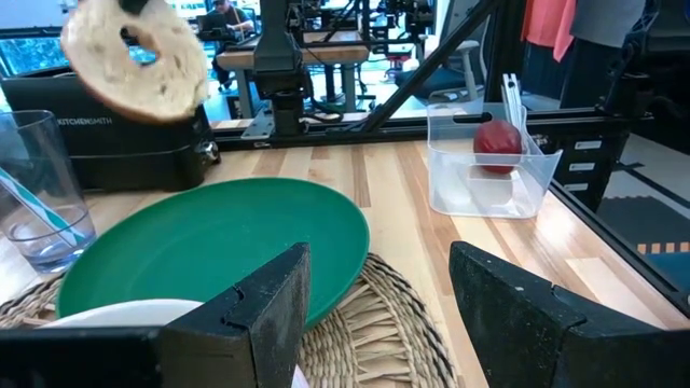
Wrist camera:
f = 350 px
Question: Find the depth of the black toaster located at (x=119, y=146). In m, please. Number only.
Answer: 0.466

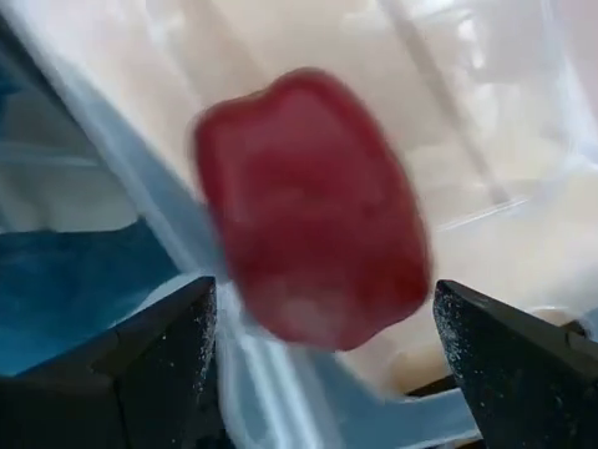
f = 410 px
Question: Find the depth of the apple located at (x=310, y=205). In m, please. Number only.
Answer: 0.100

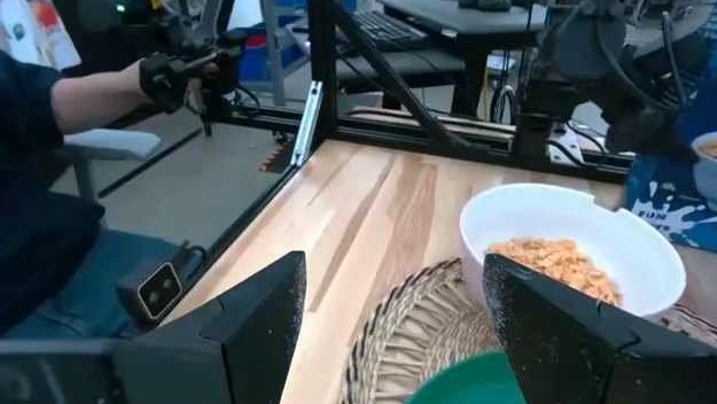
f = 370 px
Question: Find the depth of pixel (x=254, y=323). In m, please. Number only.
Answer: 0.067

